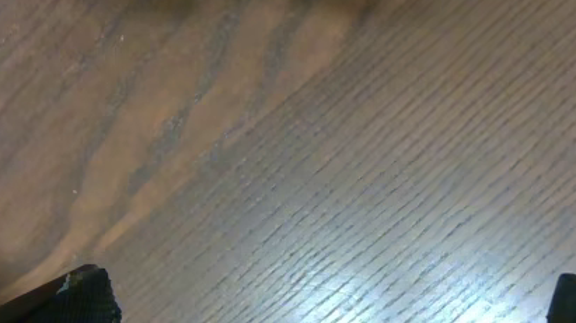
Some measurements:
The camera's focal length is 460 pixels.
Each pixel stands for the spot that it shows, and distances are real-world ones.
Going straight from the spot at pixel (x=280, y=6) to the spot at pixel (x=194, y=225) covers 9.9 centimetres.
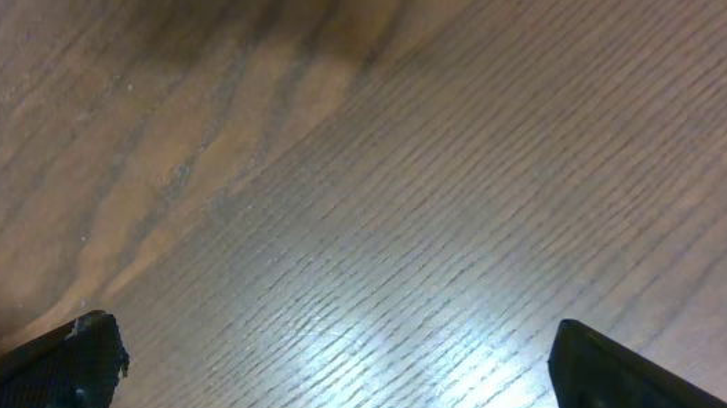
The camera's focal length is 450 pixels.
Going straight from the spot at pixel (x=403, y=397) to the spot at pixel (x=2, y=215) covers 19.6 centimetres.
